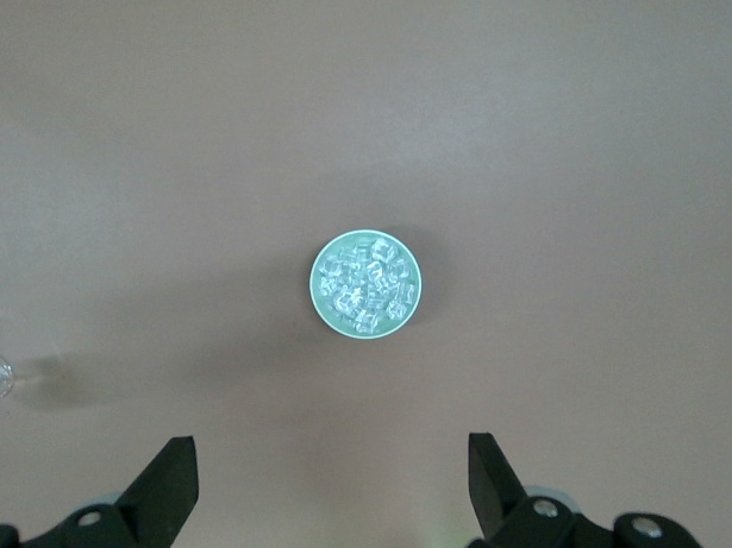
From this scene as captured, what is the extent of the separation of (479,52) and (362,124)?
163mm

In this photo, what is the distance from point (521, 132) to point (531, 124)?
1.5 cm

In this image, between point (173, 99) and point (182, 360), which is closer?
point (173, 99)

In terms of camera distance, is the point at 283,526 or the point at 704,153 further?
the point at 283,526

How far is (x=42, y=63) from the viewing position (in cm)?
57.2

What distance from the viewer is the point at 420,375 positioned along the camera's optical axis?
0.63 metres

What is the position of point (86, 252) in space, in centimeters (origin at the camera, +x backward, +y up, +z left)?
(-61.5, 2.9, 37.7)

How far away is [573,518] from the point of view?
0.10 metres

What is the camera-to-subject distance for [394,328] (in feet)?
1.86

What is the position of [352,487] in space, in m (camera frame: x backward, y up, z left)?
(-0.666, -0.312, 0.019)

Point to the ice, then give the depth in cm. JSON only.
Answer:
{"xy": [363, 284], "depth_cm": 57.1}

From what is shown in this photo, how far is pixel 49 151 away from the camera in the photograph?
592 mm

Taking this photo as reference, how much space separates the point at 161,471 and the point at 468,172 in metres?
0.52

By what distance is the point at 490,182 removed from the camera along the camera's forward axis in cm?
58.1

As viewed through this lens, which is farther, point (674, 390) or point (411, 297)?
point (674, 390)

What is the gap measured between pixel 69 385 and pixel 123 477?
15.8 cm

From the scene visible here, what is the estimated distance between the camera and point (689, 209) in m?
0.58

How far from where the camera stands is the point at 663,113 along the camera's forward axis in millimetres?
560
